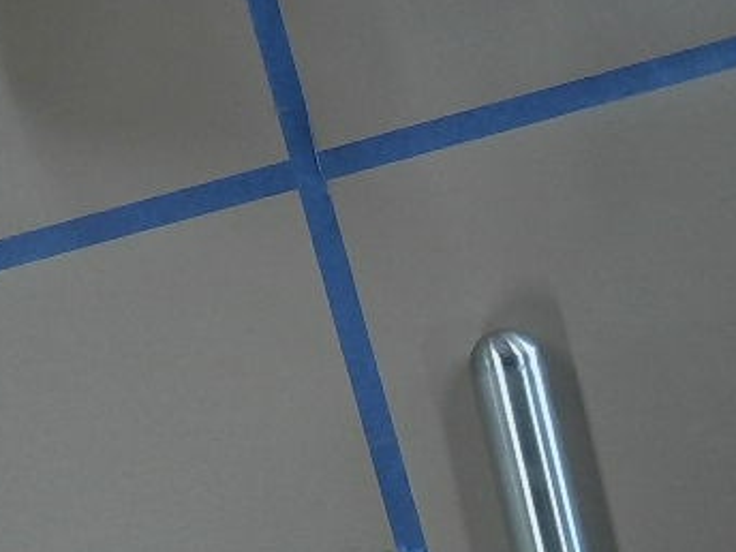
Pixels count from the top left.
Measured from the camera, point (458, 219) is 0.332 m away.
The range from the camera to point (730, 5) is 0.333 m.
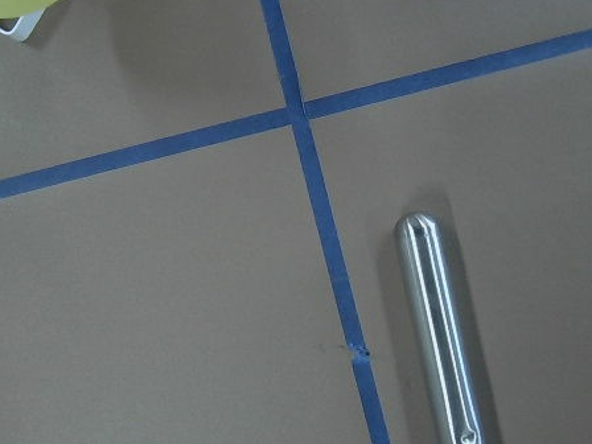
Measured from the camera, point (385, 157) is 0.334 m away.
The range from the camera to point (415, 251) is 0.323 m.
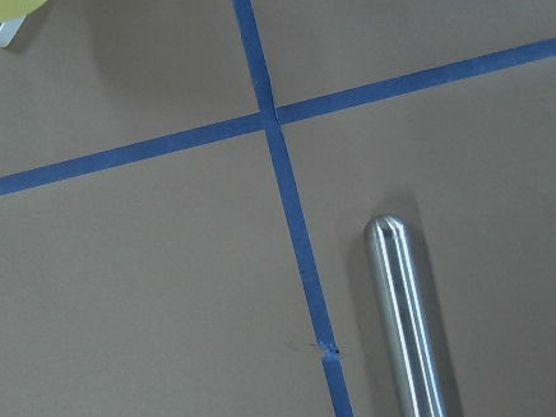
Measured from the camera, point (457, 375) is 0.333 m away.
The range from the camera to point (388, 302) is 0.324 m.
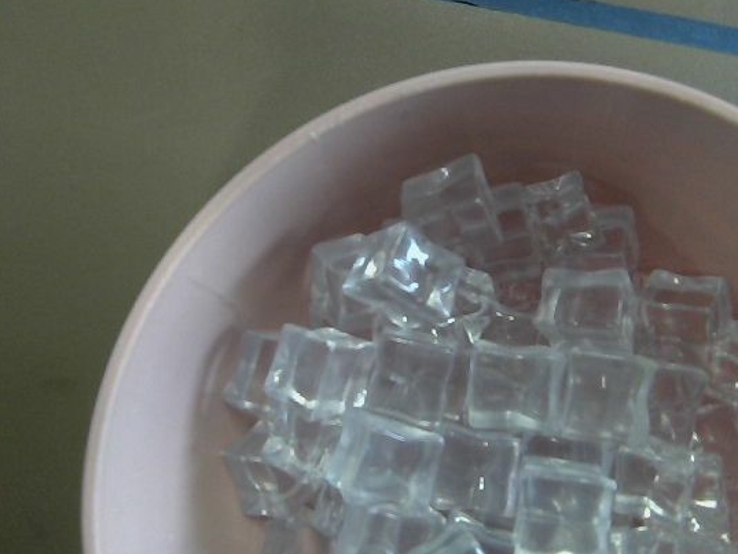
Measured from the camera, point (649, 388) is 0.180 m away.
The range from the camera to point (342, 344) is 0.180 m.
